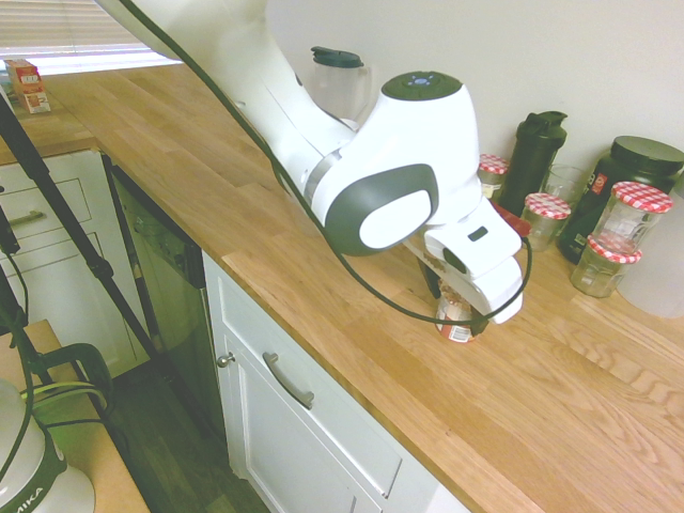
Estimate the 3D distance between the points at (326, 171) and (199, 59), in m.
0.138
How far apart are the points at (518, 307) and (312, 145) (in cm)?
27.4
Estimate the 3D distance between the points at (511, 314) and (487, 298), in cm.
4.8
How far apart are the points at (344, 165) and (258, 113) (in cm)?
9.8
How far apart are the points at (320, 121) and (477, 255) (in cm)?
20.4
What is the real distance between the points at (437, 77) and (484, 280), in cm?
19.6
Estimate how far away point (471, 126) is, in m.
0.363
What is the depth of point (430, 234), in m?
0.432
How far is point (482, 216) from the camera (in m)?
0.429
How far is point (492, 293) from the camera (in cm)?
42.2
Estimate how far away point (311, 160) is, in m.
0.390
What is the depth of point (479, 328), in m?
0.536
